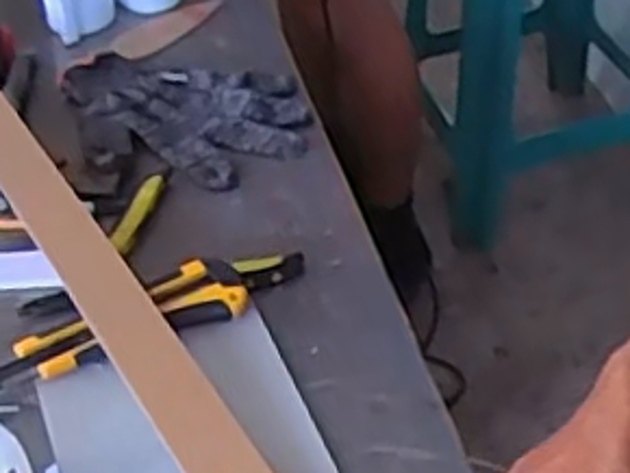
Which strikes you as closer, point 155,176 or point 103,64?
point 155,176

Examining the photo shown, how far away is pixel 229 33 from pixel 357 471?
0.461 m

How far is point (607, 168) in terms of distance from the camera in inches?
75.83

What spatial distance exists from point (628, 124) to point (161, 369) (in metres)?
1.396

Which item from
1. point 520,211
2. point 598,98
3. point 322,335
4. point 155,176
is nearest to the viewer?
point 322,335

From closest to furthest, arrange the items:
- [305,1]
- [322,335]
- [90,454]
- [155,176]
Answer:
[90,454] < [322,335] < [155,176] < [305,1]

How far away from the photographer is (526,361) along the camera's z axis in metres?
1.709

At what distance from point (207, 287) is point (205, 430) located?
110 millimetres

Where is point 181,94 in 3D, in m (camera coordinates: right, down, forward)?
(-0.101, -0.107, 0.910)

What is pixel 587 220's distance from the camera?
1.911 meters

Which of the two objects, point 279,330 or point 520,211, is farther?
point 520,211

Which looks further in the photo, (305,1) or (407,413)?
(305,1)

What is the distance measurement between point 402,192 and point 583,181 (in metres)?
0.318

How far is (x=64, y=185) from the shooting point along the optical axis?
2.674 ft

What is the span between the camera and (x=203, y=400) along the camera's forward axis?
655mm

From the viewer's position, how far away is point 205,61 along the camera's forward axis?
94.6 cm

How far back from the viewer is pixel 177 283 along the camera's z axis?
71.8 centimetres

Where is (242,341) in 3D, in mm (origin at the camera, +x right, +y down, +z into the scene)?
(-43, 62, 704)

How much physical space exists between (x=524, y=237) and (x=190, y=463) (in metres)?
1.374

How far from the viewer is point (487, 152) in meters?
1.906

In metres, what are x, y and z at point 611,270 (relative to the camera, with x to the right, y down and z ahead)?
(0.448, 0.051, 1.839)

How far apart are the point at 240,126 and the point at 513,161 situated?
1.085 meters

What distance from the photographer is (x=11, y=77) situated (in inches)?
36.12
